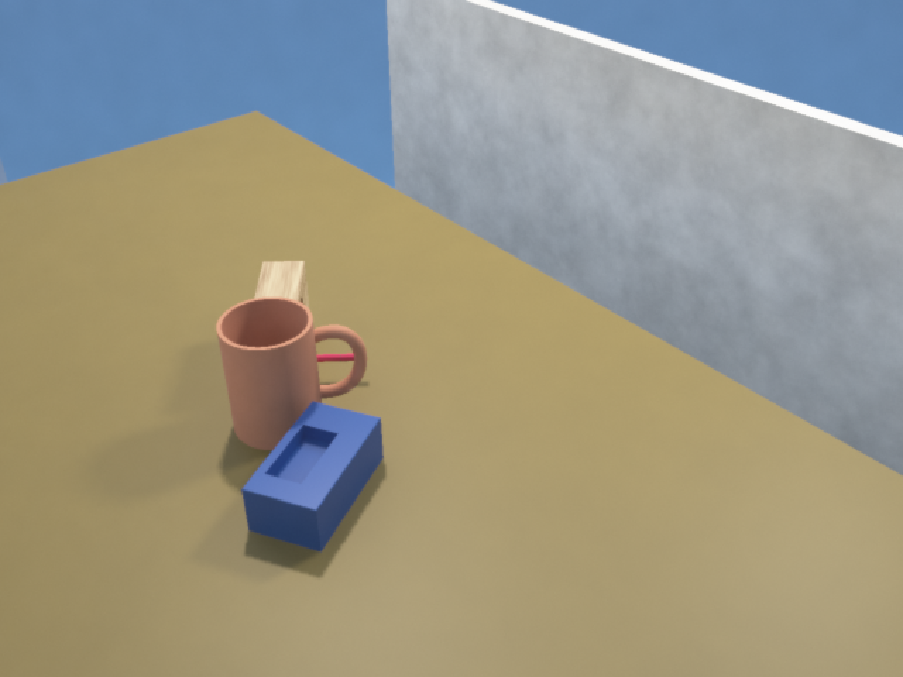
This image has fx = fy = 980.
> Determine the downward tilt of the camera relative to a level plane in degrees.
35
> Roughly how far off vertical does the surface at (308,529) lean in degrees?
0
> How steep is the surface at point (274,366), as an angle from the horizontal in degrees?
90
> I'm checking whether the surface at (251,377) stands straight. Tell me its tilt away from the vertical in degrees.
0
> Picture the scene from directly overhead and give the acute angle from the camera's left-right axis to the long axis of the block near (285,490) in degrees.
69
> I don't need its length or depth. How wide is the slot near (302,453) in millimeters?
27
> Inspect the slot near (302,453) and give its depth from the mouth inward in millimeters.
12
